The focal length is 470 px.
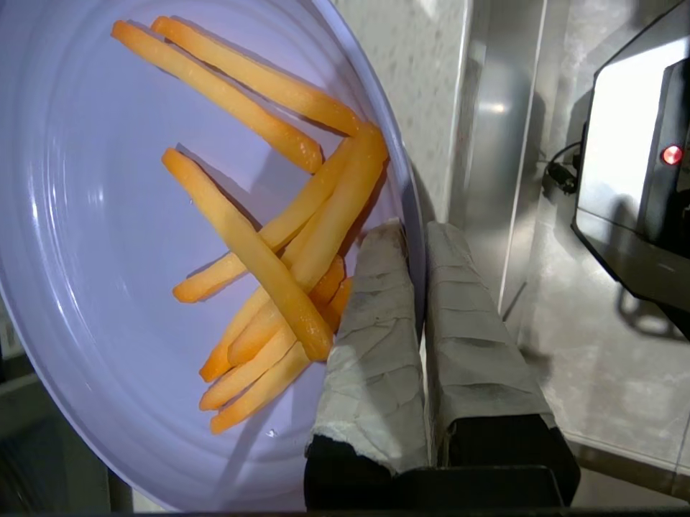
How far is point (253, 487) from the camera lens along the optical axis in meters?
0.18

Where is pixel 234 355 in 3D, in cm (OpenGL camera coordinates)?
(-4.1, -3.7, -17.8)

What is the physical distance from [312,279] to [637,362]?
39.63 inches

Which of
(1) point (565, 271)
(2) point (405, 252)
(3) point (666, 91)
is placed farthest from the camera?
(1) point (565, 271)

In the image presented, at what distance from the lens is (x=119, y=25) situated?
0.17 metres

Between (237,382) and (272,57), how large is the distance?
0.12 meters

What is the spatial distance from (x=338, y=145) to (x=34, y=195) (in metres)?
0.14

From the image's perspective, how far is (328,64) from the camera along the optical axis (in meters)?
0.14

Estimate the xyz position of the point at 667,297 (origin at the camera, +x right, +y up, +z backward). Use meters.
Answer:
(0.501, -0.061, -0.691)

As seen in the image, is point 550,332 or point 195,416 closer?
point 195,416

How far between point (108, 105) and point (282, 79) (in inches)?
3.42

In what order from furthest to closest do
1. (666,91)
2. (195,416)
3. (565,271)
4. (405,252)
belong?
(565,271) → (666,91) → (195,416) → (405,252)

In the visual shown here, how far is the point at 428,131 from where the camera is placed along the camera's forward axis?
0.735 feet

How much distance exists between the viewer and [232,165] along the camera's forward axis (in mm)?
177

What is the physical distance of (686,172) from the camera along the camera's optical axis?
25.87 inches

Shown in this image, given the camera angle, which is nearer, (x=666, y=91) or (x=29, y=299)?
(x=29, y=299)

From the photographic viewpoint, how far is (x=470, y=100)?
0.24 metres

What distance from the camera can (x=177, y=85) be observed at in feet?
0.60

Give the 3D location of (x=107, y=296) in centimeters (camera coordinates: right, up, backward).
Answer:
(-10.7, -1.7, -21.5)

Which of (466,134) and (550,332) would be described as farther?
(550,332)

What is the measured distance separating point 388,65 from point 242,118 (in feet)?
0.32

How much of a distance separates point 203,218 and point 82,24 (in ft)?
0.27

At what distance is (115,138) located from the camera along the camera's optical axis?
0.20 m
